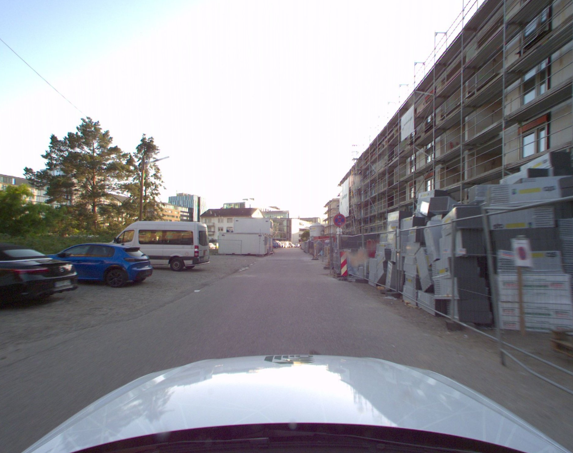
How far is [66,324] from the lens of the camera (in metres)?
5.69

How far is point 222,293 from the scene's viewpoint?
9406mm

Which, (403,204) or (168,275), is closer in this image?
(168,275)

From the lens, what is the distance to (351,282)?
1210 cm

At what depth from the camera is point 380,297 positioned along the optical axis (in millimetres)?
8512

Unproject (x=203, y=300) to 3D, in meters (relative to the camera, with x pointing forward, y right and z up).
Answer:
(8.30, -2.36, -2.06)

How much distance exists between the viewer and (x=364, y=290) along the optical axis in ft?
32.4

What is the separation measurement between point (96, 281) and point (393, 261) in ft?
31.9

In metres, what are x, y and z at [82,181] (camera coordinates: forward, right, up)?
(36.84, -25.19, 5.38)

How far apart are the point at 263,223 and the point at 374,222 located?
19.6 m

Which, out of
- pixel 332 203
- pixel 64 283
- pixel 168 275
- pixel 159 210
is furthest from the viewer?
pixel 332 203

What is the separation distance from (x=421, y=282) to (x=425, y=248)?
2.59 feet

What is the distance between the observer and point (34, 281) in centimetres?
654

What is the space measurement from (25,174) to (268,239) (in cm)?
3033

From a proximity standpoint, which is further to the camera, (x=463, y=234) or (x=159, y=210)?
(x=159, y=210)

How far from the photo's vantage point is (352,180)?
44.4 metres

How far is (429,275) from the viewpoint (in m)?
6.72

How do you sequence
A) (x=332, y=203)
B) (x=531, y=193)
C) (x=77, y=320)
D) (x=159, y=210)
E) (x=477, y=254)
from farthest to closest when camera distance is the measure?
(x=332, y=203), (x=159, y=210), (x=477, y=254), (x=77, y=320), (x=531, y=193)

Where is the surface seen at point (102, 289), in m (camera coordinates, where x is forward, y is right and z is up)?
(9.67, -6.06, -2.04)

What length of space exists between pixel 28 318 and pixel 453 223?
8467 mm

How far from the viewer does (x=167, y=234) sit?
15688mm

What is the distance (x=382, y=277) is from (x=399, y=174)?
56.2ft
